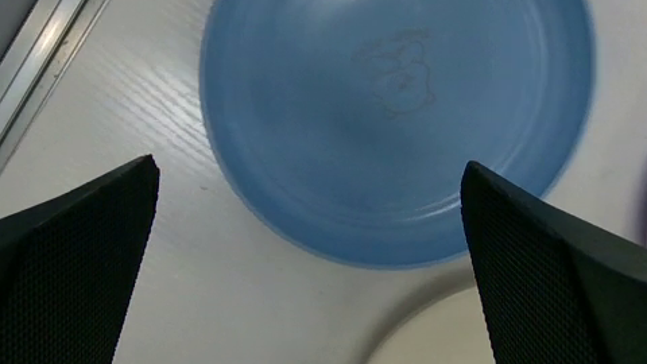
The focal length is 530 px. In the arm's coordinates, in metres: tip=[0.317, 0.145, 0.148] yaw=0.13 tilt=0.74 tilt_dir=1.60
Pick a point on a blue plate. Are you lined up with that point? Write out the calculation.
Blue plate: at (396, 61)
Where the gripper would land, going straight down: (296, 103)
Error right in the picture ≈ 0.053 m
Error up in the picture ≈ 0.022 m
Picture right, in the arm's axes = (cos(yaw), sin(yaw)) = (cos(0.13), sin(0.13)) = (0.992, 0.130)
Picture up, in the arm's axes = (-sin(yaw), cos(yaw)) = (-0.130, 0.992)
Move = error right * picture right + error up * picture up = 0.053 * (0.992, 0.130) + 0.022 * (-0.130, 0.992) = (0.050, 0.029) m
Goal = tip + move = (0.317, 0.145) + (0.050, 0.029) = (0.367, 0.174) m
Length of the move = sqrt(0.050^2 + 0.029^2) = 0.058 m
Lined up (within 0.02 m)? 0.058 >= 0.02, so no
